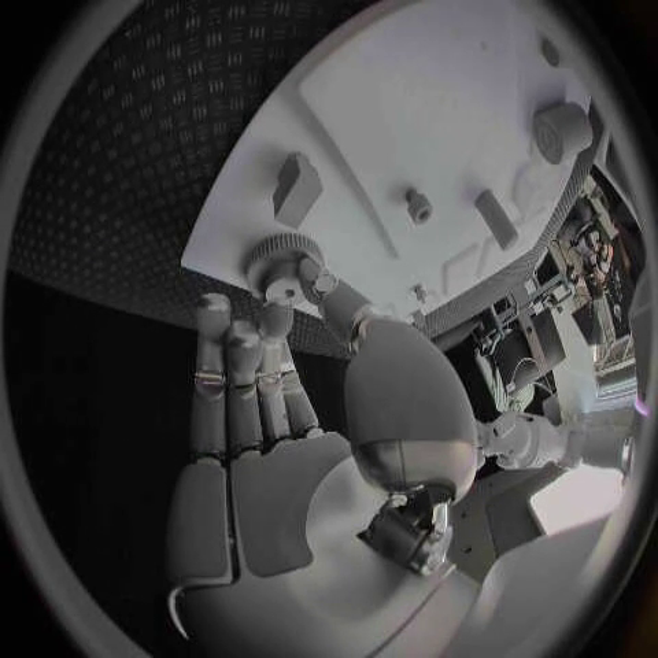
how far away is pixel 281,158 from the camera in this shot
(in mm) approximately 75 mm
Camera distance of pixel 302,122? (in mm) approximately 63 mm
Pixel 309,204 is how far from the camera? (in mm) approximately 73 mm
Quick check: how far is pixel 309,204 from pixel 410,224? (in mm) approximately 79 mm
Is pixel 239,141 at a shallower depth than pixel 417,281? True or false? true
